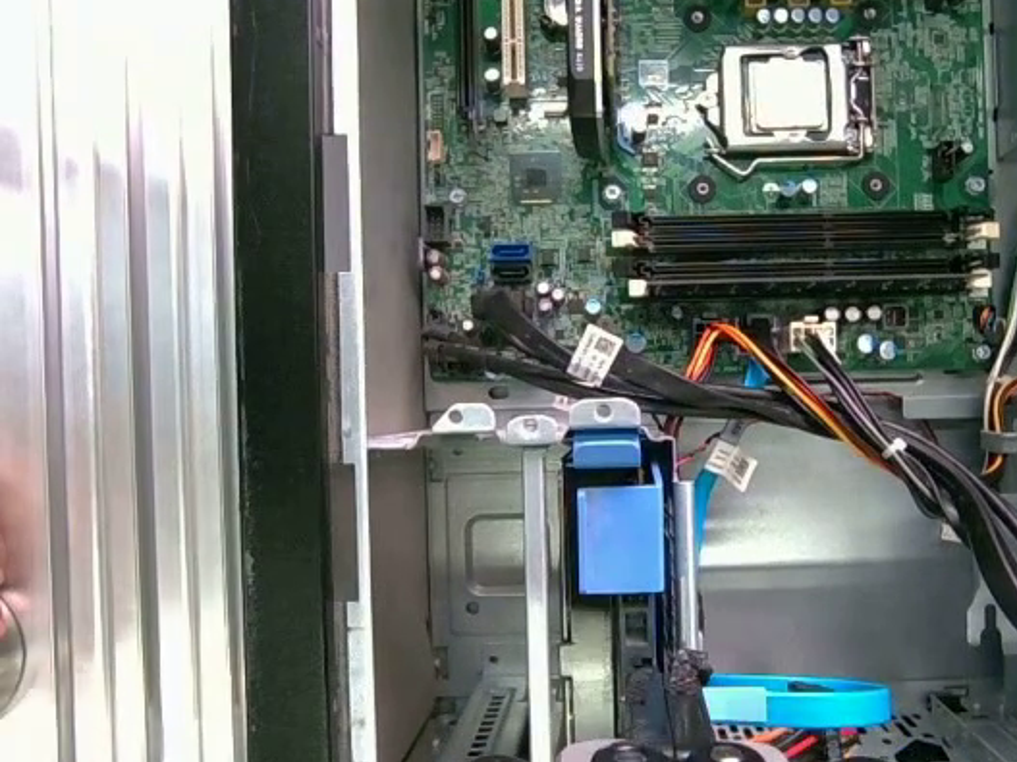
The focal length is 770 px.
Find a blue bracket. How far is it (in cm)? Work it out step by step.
Position in the image: (796, 703)
Opposite edges: (797, 678), (797, 728)
Size in pixels = 728 − 678 = 50 px
True size ≈ 1.4 cm
Distance = focal length × true size / size in pixels = 770 × 1.4 / 50 = 21.6 cm
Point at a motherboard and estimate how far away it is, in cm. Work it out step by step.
Position in the image: (687, 130)
Opposite edges: (425, 152), (987, 152)
Size in pixels = 987 − 425 = 562 px
True size ≈ 24.3 cm
Distance = focal length × true size / size in pixels = 770 × 24.3 / 562 = 33.3 cm
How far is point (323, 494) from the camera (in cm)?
17.0
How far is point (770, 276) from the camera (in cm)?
31.4
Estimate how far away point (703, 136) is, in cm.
32.8
